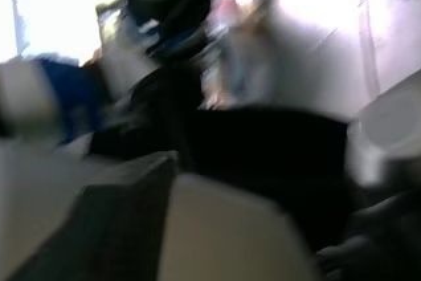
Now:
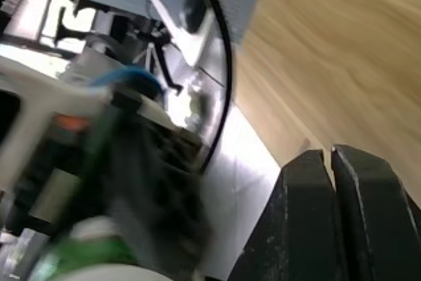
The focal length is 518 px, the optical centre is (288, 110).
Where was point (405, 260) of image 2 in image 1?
on the gripper
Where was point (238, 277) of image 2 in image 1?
on the gripper
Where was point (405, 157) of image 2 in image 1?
out of view
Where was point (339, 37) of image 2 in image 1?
out of view
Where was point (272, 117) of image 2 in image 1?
out of view
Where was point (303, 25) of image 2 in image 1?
out of view
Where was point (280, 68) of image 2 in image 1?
out of view
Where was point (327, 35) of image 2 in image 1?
out of view
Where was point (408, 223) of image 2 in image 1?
on the gripper
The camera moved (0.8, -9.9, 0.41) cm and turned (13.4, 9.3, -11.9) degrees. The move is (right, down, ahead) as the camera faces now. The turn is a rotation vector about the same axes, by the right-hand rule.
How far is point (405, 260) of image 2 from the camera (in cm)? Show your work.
Match in image 1: it moves with the camera, so can't triangulate
Depth by eye ~ 6.5 cm
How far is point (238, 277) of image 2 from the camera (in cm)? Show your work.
Match in image 1: it moves with the camera, so can't triangulate
Depth by eye ~ 6.8 cm
